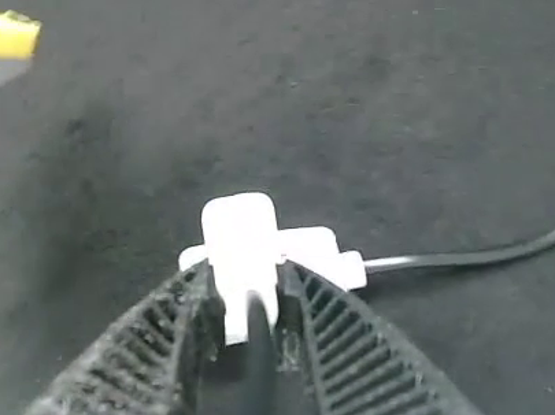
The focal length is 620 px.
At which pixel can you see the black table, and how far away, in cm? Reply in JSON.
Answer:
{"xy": [440, 41], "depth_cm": 24.5}

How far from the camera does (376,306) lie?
0.684 ft

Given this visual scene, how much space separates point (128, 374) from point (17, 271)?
141 millimetres

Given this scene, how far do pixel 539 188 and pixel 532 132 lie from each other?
0.074 ft

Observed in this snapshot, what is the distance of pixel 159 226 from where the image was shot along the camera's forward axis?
0.732 feet

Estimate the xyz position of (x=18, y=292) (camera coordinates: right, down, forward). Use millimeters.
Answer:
(-89, 29, 217)

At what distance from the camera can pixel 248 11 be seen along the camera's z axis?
25.6cm

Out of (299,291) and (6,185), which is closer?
(299,291)

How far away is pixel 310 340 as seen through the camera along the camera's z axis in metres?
0.108

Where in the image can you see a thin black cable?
(521, 245)

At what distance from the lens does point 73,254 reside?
0.221m

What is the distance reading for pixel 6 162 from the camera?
23.6cm

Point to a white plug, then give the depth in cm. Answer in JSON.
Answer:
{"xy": [241, 229], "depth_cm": 13.0}

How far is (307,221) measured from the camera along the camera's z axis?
0.725 feet

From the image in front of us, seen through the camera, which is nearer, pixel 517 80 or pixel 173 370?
pixel 173 370

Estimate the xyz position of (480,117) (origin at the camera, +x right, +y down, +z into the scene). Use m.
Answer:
(0.076, -0.034, 0.232)

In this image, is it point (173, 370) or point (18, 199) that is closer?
point (173, 370)

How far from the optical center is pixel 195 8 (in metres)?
0.258

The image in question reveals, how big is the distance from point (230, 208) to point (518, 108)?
0.486 feet

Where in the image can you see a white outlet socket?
(325, 256)

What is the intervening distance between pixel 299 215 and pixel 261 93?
2.08 inches
